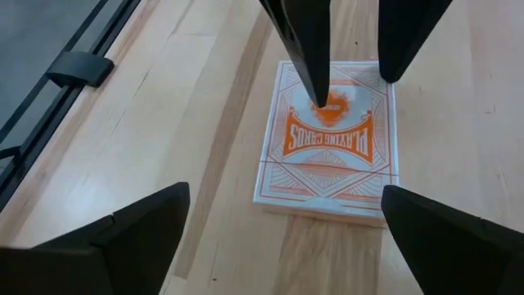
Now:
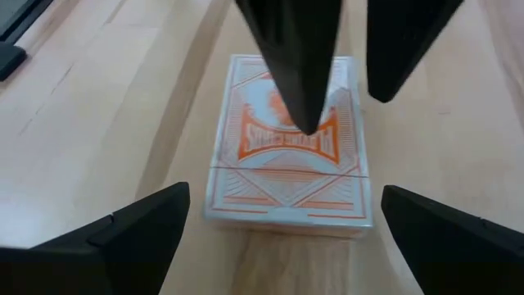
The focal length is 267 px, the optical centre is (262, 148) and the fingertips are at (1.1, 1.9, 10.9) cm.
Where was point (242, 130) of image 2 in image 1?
[287, 130]
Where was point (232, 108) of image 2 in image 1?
[279, 110]
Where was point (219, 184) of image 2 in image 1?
[266, 176]
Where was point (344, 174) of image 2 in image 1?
[376, 171]
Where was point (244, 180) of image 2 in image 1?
[287, 173]
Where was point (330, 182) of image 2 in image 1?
[362, 178]
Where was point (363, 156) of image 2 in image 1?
[395, 155]
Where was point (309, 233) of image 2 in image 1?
[343, 220]
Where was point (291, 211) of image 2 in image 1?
[326, 200]
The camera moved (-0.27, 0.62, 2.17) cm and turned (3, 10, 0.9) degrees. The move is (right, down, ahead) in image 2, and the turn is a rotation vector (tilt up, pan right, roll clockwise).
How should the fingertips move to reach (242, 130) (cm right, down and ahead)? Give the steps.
Same point in image 1: (287, 130)
Lens distortion: small
With the camera's turn undone = (287, 130) rotated by (-3, -10, -0.9) degrees = (240, 144)
Disparity in y = 144 − 130 = 14 px
Pixels from centre = 144 − 148 = -4 px
Depth = (focal length × move down − pixels from centre × move ahead) / disparity = (267 × 0.62 − (-4) × 2.17) / 14 = (165.54 − (-8.68)) / 14 = 174.22 / 14 = 12.4 cm
Right of the camera = (x − centre x) × depth / focal length = (242 − 262) × 12.4 / 267 = -0.9 cm
Down from the camera = (y − centre y) × depth / focal length = (130 − 148) × 12.4 / 267 = -0.8 cm
Offset = (right, down, depth) − fingertips = (-0.9, -0.8, 12.4) − (1.1, 1.9, 10.9) = (-2.0, -2.7, 1.5) cm
If I closed now, would that point be between the fingertips? no
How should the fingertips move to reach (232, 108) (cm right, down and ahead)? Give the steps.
Same point in image 1: (279, 110)
Lens distortion: small
With the camera's turn undone = (279, 110) rotated by (-3, -10, -0.9) degrees = (232, 124)
Disparity in y = 124 − 108 = 16 px
Pixels from centre = 124 − 148 = -24 px
Depth = (focal length × move down − pixels from centre × move ahead) / disparity = (267 × 0.62 − (-24) × 2.17) / 16 = (165.54 − (-52.08)) / 16 = 217.62 / 16 = 13.6 cm
Right of the camera = (x − centre x) × depth / focal length = (232 − 262) × 13.6 / 267 = -1.5 cm
Down from the camera = (y − centre y) × depth / focal length = (108 − 148) × 13.6 / 267 = -2.0 cm
Offset = (right, down, depth) − fingertips = (-1.5, -2.0, 13.6) − (1.1, 1.9, 10.9) = (-2.6, -3.9, 2.7) cm
If I closed now, would that point be between the fingertips? no
